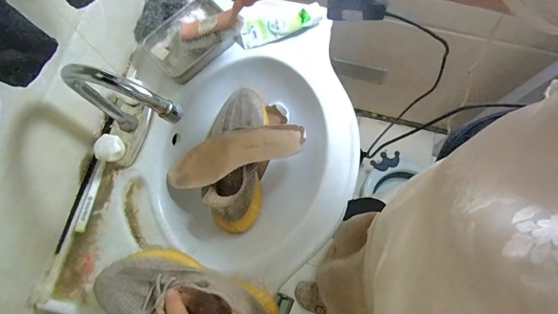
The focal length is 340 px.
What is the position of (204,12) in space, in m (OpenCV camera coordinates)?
(-0.134, -0.262, 0.617)

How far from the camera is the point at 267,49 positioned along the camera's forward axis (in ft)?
2.00

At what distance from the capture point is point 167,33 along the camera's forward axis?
0.61 meters

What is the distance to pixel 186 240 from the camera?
544 millimetres

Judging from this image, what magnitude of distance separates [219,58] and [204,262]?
1.154 ft

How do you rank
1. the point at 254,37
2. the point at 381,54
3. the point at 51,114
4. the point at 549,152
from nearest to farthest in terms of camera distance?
the point at 549,152 → the point at 51,114 → the point at 254,37 → the point at 381,54

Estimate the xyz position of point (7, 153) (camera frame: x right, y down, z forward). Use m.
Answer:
(-0.326, -0.005, 0.413)

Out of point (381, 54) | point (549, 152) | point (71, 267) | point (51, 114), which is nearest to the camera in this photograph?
point (549, 152)

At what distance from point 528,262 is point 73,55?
0.55 meters

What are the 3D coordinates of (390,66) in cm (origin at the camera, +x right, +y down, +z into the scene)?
(33.0, -26.8, 100.1)

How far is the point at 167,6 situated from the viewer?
0.60m

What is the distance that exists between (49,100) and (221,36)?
272 millimetres

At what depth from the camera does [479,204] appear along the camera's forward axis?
216 millimetres

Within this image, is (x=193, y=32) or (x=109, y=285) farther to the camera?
(x=193, y=32)

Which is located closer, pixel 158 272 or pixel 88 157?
pixel 158 272

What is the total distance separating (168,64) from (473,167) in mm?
534

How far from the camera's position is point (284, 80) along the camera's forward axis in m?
0.63

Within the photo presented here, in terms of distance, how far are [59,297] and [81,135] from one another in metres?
0.25

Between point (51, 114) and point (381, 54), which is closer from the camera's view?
point (51, 114)

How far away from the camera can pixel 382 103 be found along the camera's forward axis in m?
1.23

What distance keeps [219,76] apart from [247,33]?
0.09 metres

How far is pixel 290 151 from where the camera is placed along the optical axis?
584 millimetres

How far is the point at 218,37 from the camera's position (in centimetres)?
57.7
